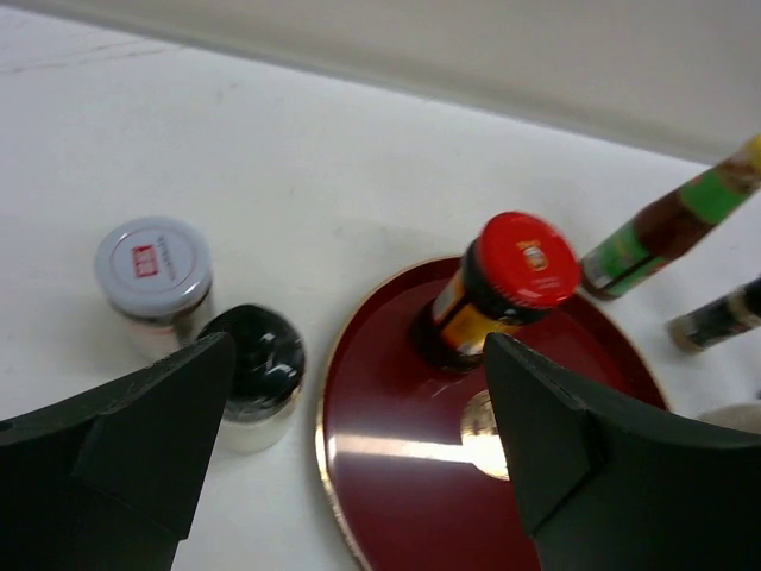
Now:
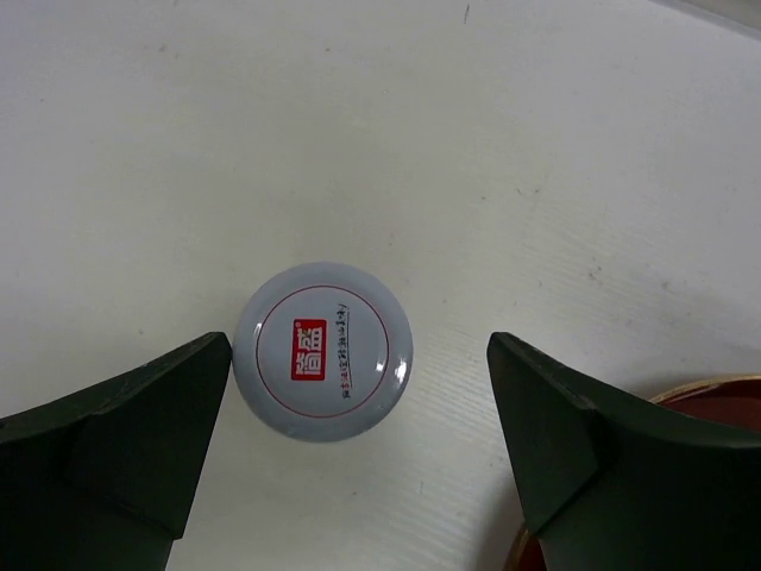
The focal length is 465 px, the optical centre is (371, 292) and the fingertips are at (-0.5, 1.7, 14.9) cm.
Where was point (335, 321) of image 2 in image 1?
[157, 245]
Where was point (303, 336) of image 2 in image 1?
[139, 255]
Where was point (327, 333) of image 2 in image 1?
[154, 251]
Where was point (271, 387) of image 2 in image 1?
[124, 283]
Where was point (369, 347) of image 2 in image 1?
[182, 255]
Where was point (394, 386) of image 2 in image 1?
[200, 273]
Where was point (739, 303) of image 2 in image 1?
[428, 231]
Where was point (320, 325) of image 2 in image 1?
[149, 248]
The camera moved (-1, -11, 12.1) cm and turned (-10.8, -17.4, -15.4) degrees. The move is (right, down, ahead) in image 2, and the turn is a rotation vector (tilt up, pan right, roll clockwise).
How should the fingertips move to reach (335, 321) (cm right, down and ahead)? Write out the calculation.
Same point in image 1: (157, 245)
Lens distortion: small
With the camera's turn undone = (157, 245) rotated by (10.8, 17.4, 15.4) degrees = (335, 126)
Parallax in y = 126 - 321 = -195 px
Pixels from centre = 126 - 292 = -166 px
Depth = (focal length × move down - pixels from centre × move ahead) / parallax = (465 × (-11) - (-166) × 12.1) / (-195) = (-5115 - (-2008.6)) / (-195) = -3106.4 / (-195) = 15.9 cm
Right of the camera = (x - centre x) × depth / focal length = (335 - 371) × 15.9 / 465 = -1.2 cm
Down from the camera = (y - centre y) × depth / focal length = (321 - 292) × 15.9 / 465 = 1.0 cm
Offset = (right, down, depth) - fingertips = (-1.2, 1.0, 15.9) - (-0.5, 1.7, 14.9) = (-0.7, -0.7, 1.0) cm
Between the fingers? maybe
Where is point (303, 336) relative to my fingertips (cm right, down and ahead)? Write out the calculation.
Same point in image 1: (139, 255)
Lens distortion: small
With the camera's turn undone = (139, 255) rotated by (10.8, 17.4, 15.4) degrees = (317, 133)
Parallax in y = 133 - 336 = -203 px
Pixels from centre = 133 - 292 = -159 px
Depth = (focal length × move down - pixels from centre × move ahead) / parallax = (465 × (-11) - (-159) × 12.1) / (-203) = (-5115 - (-1923.9)) / (-203) = -3191.1 / (-203) = 15.7 cm
Right of the camera = (x - centre x) × depth / focal length = (303 - 371) × 15.7 / 465 = -2.3 cm
Down from the camera = (y - centre y) × depth / focal length = (336 - 292) × 15.7 / 465 = 1.5 cm
Offset = (right, down, depth) - fingertips = (-2.3, 1.5, 15.7) - (-0.5, 1.7, 14.9) = (-1.8, -0.2, 0.8) cm
Between the fingers? maybe
